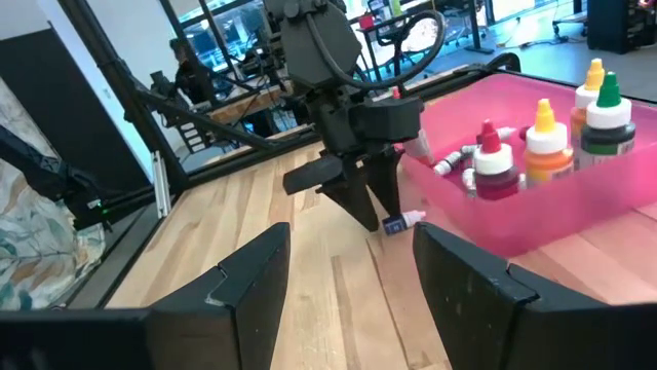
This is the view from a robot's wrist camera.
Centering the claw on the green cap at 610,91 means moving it 216 mm to the right and 33 mm up.
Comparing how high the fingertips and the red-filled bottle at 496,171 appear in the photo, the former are lower.
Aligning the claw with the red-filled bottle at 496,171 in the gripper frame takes 131 mm to the right and 31 mm down.
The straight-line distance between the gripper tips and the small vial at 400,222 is 273 mm.
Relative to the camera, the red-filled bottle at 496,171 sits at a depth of 280 mm.
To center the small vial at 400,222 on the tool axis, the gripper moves 70 mm to the right and 113 mm down.
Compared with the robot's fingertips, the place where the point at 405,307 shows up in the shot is lower.
